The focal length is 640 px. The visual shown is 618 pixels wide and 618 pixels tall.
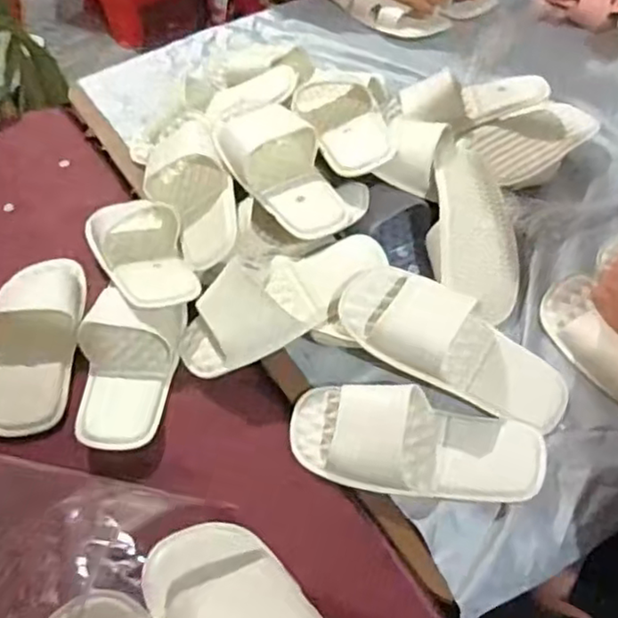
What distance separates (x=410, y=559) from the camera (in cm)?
55.8

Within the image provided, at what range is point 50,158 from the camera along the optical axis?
3.091 ft

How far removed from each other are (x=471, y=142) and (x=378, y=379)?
324mm

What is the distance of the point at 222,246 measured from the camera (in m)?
0.745

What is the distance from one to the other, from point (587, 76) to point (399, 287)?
52.9 cm

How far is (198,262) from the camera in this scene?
757 millimetres

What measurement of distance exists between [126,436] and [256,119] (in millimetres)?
403

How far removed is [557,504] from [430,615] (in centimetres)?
15.7

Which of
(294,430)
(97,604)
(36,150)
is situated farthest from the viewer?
(36,150)

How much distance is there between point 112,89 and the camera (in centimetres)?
100.8

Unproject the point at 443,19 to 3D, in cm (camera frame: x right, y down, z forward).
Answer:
(22.2, -45.6, 106.2)

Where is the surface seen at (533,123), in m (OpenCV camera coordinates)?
(0.295, -0.235, 0.830)

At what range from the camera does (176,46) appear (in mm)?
1092

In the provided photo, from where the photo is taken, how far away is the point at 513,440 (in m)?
0.593

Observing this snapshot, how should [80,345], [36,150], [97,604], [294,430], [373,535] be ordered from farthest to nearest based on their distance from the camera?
1. [36,150]
2. [80,345]
3. [294,430]
4. [373,535]
5. [97,604]

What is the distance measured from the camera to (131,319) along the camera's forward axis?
71.8 centimetres

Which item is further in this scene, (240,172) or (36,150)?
(36,150)

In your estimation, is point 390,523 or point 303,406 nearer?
point 390,523

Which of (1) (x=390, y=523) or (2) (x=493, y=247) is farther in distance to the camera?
(2) (x=493, y=247)

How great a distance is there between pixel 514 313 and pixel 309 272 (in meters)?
0.231

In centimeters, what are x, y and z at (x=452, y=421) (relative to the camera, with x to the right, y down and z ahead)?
(14.5, 11.4, 61.6)

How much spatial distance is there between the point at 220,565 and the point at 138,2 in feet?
7.148

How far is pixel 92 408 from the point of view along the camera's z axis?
0.660 meters
